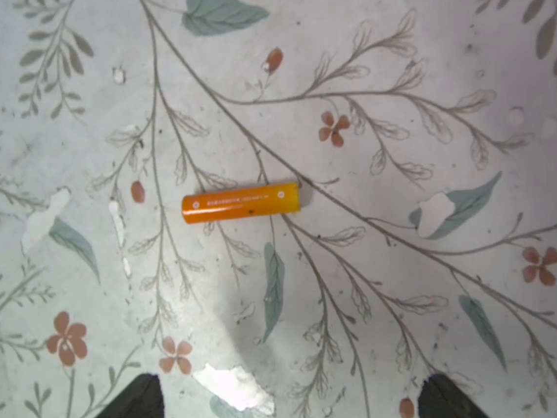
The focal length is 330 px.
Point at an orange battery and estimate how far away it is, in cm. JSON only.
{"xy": [265, 200], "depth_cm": 11.6}
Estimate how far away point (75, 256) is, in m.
0.134
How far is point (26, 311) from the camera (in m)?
0.136
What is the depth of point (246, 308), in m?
0.128
